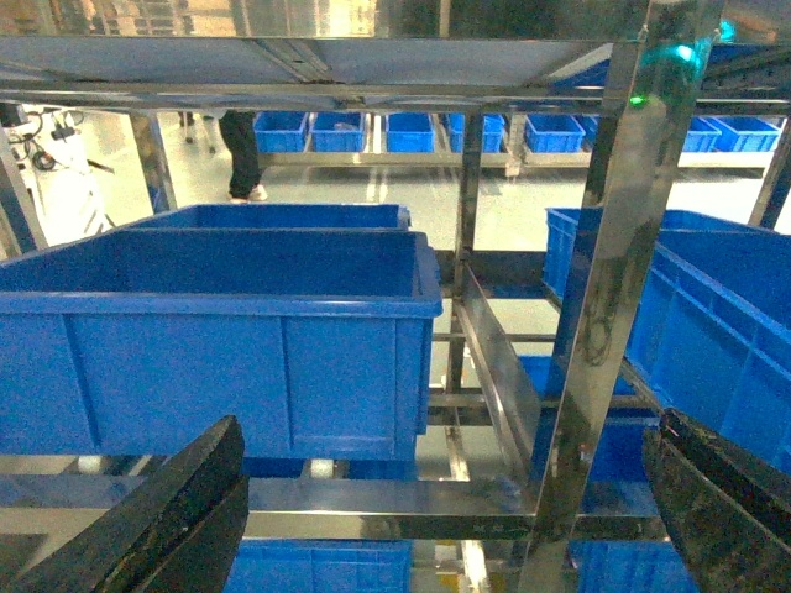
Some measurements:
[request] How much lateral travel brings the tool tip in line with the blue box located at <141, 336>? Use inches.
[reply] Roughly 9.4 in to the left for the blue box located at <141, 336>.
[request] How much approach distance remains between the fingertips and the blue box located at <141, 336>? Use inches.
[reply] About 11.3 in along the axis.
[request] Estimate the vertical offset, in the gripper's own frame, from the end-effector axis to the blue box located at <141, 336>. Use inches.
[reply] The up/down offset of the blue box located at <141, 336> from the tool axis, in the gripper's own frame, is 6.7 in down.
